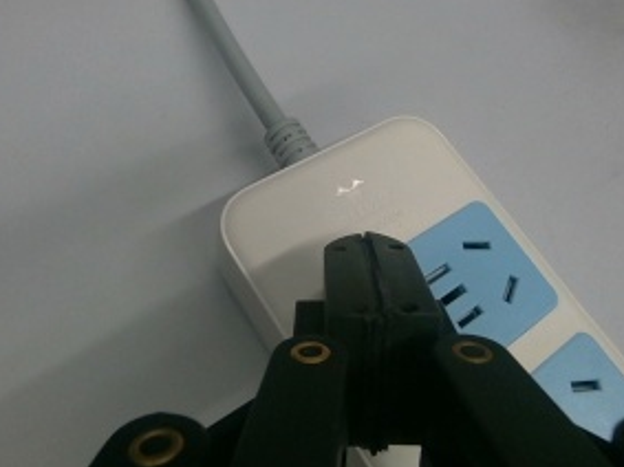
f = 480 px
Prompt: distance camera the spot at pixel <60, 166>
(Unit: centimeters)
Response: 14.4cm

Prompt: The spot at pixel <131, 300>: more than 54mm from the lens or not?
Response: Yes

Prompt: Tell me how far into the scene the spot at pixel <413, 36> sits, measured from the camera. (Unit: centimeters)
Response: 18.9cm

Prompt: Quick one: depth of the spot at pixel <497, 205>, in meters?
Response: 0.129m

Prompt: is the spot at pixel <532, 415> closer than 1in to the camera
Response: No

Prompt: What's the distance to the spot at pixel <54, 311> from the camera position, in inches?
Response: 5.0in

